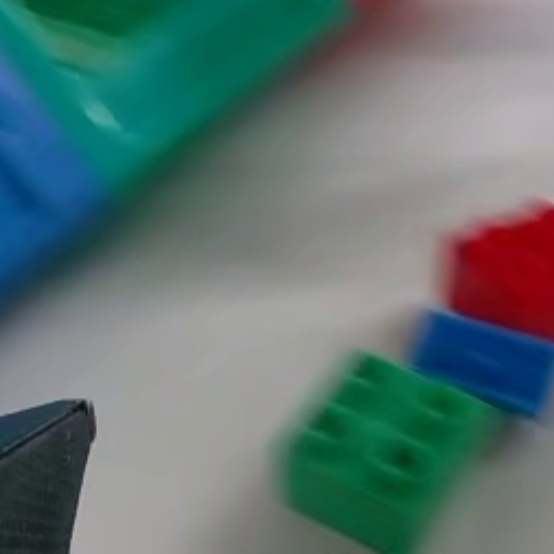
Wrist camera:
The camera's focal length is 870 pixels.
Which appears later when sweeping across the photo from left to right, the red block @ (531, 274) or the green block @ (384, 445)?
the red block

Suppose the picture is rotated 270 degrees counterclockwise. Is the green block @ (384, 445) then in the top or bottom half?
bottom

